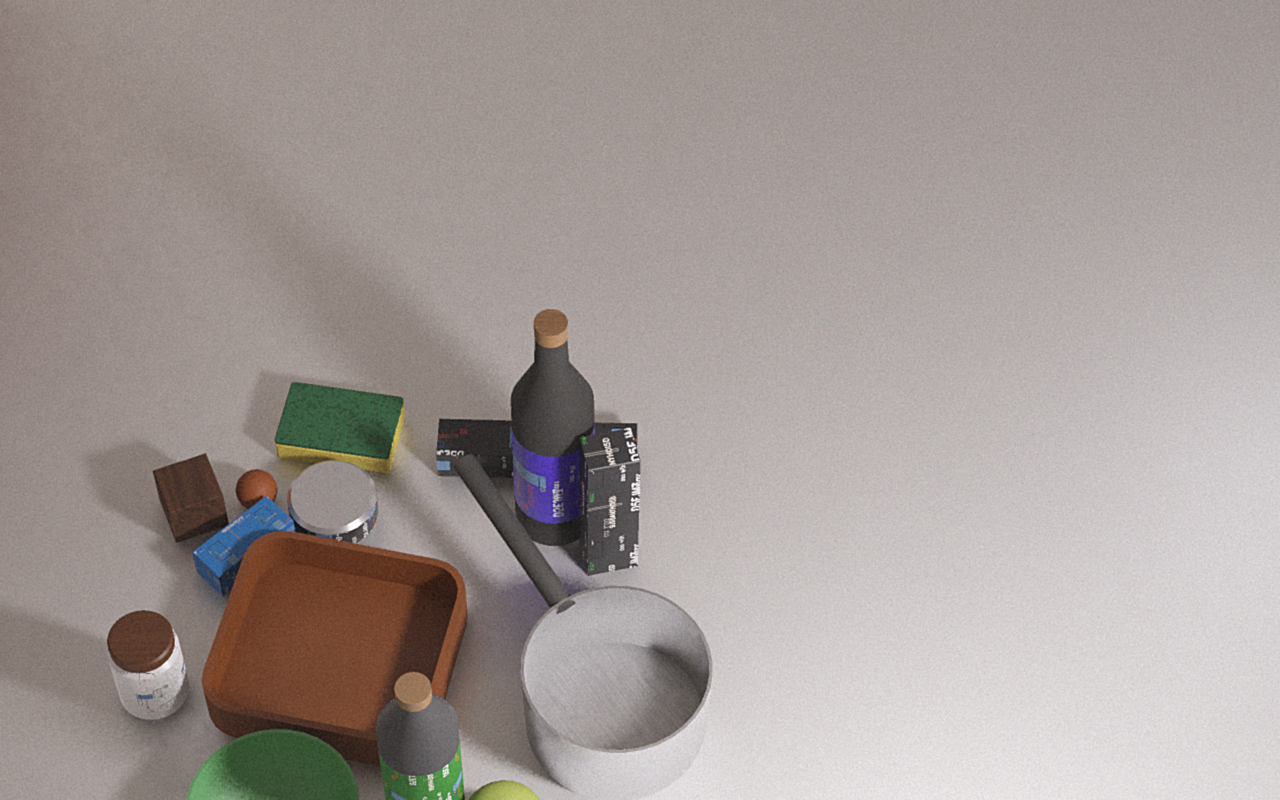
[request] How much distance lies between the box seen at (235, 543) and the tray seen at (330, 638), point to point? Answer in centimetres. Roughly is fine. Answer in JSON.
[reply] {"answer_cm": 13}
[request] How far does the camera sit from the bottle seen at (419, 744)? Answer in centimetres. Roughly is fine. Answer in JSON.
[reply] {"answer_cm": 214}
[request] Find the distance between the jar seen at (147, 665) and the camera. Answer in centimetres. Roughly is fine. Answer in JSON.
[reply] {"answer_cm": 227}
